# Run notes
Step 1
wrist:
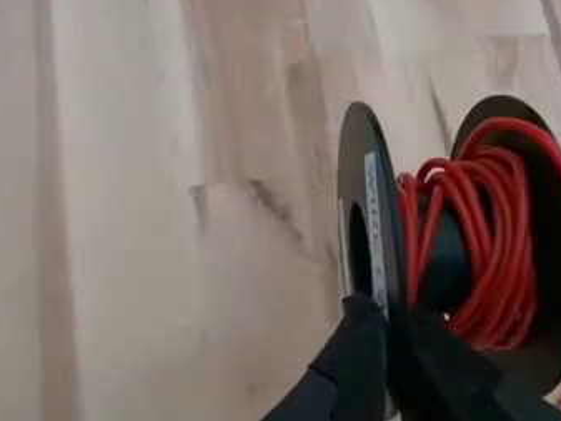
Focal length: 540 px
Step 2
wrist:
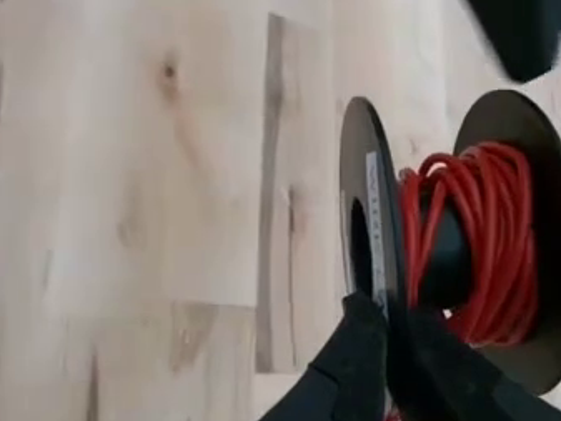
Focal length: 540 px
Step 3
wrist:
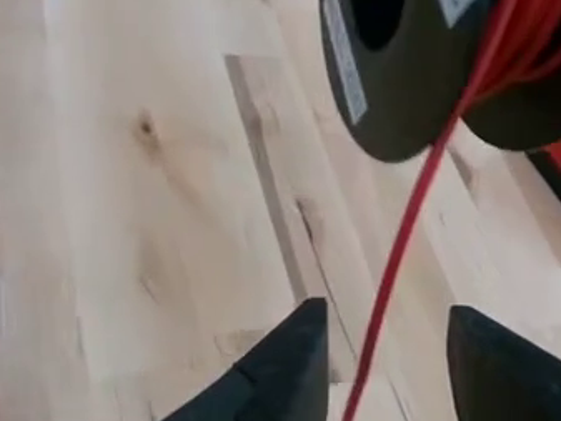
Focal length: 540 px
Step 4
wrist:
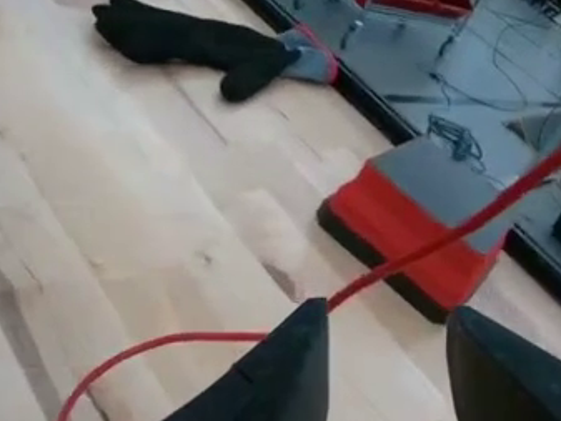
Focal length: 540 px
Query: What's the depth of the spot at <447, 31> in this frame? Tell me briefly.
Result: 164.0 in, roughly.
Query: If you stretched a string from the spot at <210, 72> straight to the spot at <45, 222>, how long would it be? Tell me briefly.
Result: ~8.9 in
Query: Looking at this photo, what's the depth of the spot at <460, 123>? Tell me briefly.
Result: Close to 113.9 in.
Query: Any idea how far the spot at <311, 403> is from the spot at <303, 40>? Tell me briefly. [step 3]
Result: Around 12.1 in.
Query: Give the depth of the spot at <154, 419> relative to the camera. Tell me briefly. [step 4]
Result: 8.5 in, roughly.
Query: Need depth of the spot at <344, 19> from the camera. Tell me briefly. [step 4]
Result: Somewhere near 130.4 in.
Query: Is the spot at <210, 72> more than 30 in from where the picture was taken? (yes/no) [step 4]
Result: no
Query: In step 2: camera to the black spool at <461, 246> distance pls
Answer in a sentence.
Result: Its depth is about 4.5 in.
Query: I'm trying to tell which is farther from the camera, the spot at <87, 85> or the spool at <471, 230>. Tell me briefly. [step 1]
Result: The spot at <87, 85>, I'd say.
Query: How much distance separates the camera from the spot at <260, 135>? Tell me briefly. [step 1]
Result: 8.7 in from the camera.
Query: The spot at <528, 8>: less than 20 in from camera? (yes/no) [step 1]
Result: yes
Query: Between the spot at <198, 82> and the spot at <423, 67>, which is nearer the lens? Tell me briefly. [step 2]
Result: Should be the spot at <198, 82>.
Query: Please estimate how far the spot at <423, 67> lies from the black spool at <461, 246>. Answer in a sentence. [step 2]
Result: They're about 10.7 in apart.
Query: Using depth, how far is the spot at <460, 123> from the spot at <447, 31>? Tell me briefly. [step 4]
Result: roughly 63.5 in
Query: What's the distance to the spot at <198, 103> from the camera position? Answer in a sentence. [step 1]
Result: The depth is 8.7 in.
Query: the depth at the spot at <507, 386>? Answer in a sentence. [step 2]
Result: I'd estimate 2.6 in.
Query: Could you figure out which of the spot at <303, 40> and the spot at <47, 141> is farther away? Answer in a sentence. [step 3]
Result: The spot at <303, 40> is further away.
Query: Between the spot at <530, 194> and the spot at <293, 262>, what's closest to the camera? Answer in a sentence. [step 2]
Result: Pretty sure it's the spot at <530, 194>.
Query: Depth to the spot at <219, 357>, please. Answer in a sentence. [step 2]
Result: That's 9.7 in.
